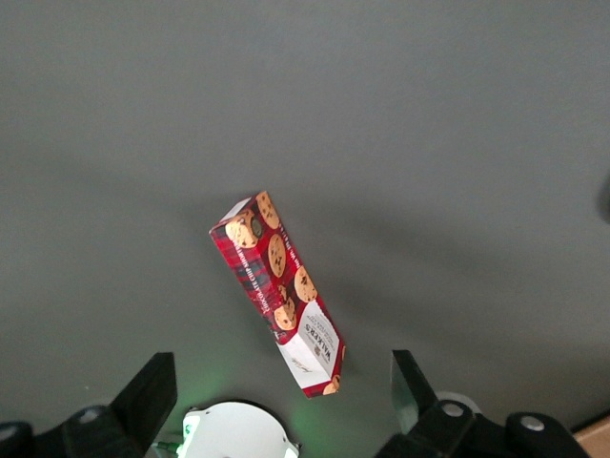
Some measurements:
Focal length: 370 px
Is the box located at (280, 291) within a radius of 14 in around the gripper fingertips? yes
